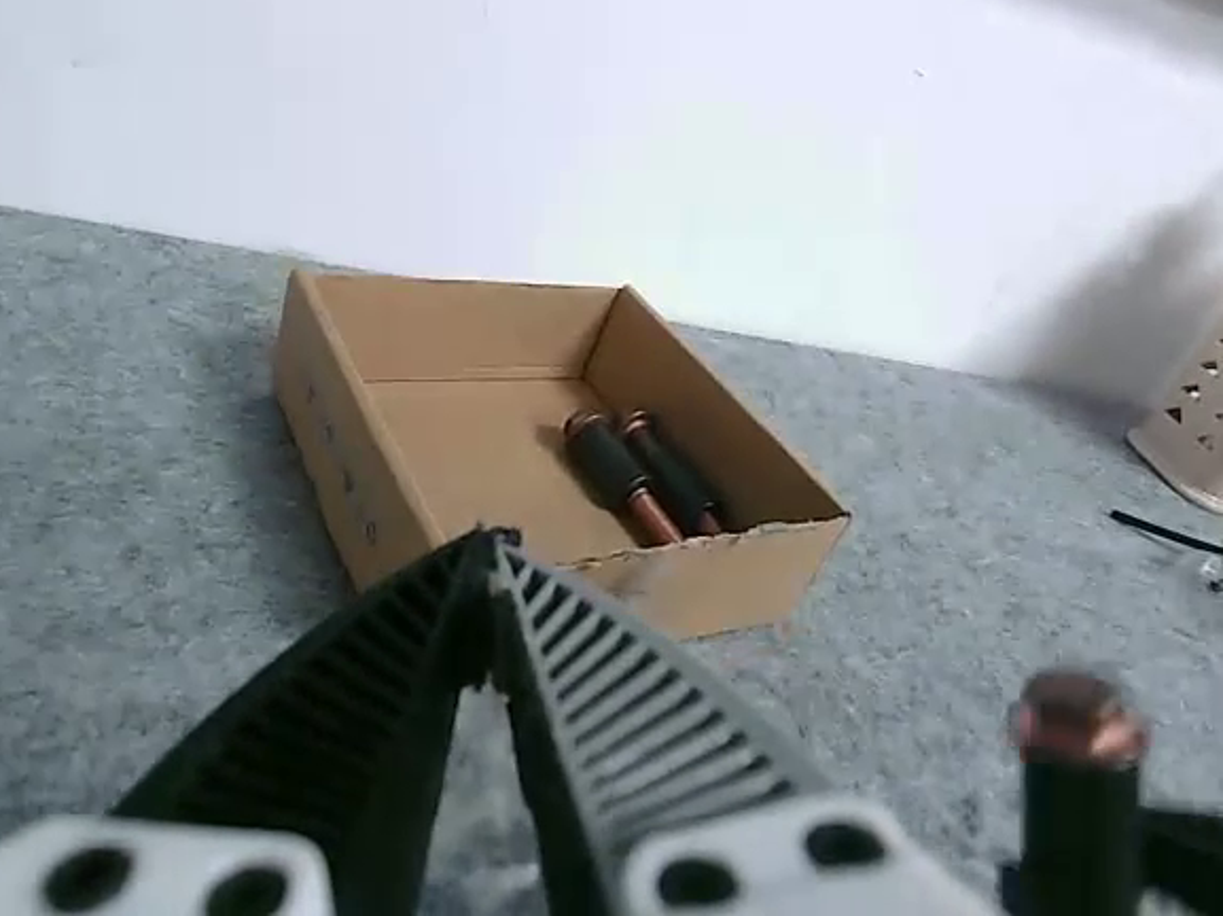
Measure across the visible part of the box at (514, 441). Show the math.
Real span ≈ 19.0 cm
Opposite edges: (282, 407), (825, 488)
Span in the image = sqrt((825 - 282)^2 + (488 - 407)^2) = 549 px
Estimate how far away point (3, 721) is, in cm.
22.4
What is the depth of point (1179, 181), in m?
0.54
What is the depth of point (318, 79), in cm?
41.6
